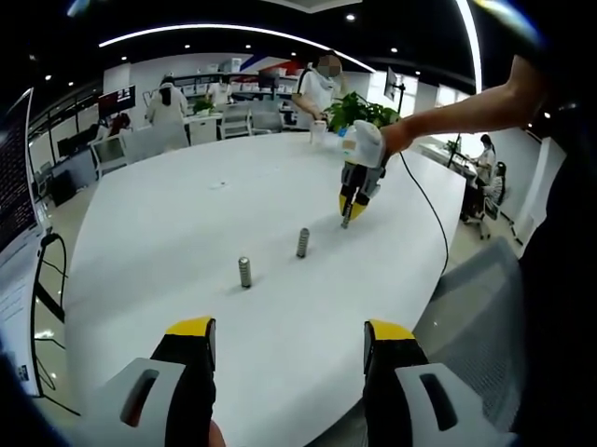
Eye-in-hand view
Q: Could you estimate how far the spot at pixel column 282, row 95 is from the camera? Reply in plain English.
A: The spot at pixel column 282, row 95 is at a depth of 448.3cm.
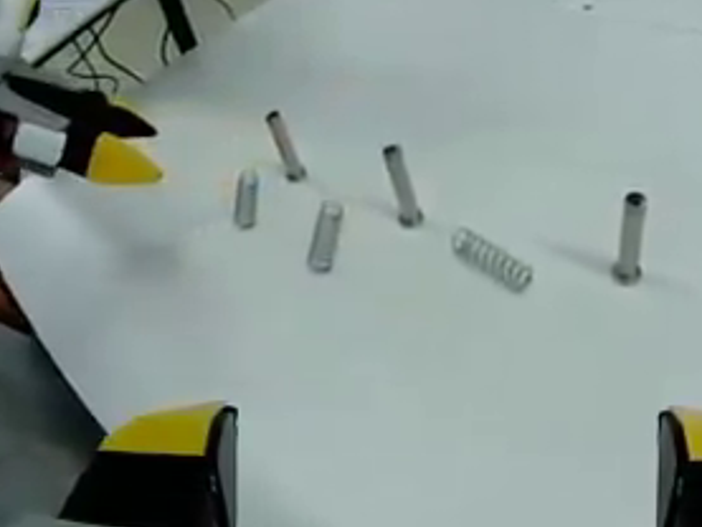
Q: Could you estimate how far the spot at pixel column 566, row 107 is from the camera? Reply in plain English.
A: The spot at pixel column 566, row 107 is at a depth of 38.6cm.
